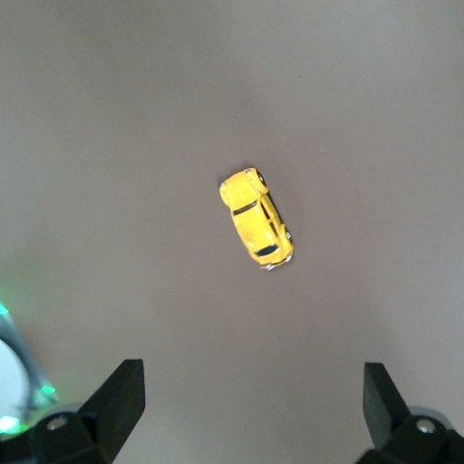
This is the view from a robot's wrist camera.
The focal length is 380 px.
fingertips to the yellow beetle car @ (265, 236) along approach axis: 22.9 centimeters
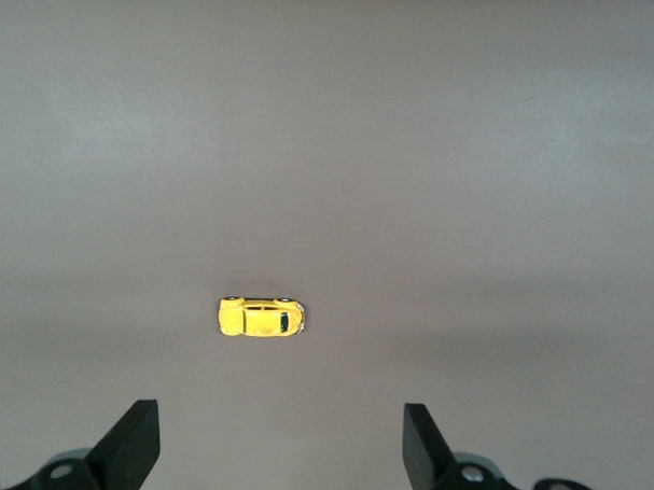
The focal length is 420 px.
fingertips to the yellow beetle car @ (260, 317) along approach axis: 34.7 centimeters
